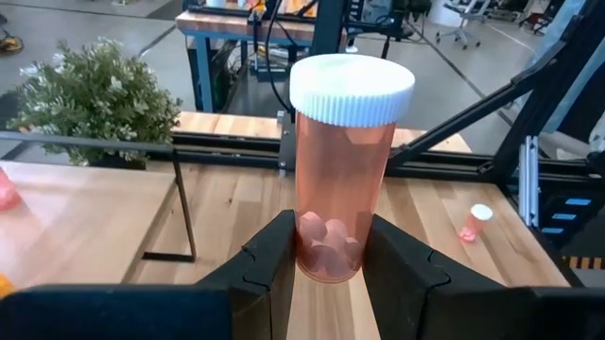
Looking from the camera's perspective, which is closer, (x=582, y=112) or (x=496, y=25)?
(x=582, y=112)

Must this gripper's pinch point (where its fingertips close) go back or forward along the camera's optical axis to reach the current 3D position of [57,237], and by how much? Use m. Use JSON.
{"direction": "forward", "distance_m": 0.138}

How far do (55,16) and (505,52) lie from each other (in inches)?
228.66

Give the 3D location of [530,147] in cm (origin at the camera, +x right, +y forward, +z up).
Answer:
(39.7, 53.2, 4.4)

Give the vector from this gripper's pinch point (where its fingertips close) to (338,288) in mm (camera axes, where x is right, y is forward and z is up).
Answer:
(35, 288, -132)

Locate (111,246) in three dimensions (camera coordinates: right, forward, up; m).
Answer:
(-0.156, 0.245, -0.060)

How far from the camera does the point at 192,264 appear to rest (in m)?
0.406

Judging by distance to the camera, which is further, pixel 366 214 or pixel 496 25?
pixel 496 25

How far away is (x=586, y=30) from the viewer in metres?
0.419

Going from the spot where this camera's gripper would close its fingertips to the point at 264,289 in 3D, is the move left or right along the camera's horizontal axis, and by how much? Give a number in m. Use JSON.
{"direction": "left", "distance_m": 0.017}

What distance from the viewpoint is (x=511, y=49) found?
4.240 meters

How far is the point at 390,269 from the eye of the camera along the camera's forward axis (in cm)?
7.6

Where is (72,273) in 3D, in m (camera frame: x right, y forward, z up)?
(-0.172, 0.225, -0.075)

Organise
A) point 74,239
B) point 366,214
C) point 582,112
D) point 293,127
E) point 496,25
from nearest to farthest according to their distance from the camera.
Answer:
point 366,214, point 74,239, point 293,127, point 582,112, point 496,25

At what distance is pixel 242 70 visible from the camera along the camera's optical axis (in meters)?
2.599

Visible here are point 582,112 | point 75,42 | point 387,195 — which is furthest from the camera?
point 75,42

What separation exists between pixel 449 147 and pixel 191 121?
1.856ft

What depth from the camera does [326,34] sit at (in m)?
0.444

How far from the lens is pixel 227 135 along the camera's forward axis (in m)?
0.611

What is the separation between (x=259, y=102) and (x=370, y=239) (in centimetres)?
232.7

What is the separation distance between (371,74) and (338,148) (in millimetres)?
19

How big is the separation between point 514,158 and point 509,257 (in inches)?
7.75

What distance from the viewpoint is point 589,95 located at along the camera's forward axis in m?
2.330

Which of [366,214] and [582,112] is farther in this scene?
[582,112]

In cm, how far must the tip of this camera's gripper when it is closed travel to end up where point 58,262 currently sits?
23.7

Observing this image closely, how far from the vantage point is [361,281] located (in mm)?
408

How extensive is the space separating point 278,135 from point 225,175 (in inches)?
6.13
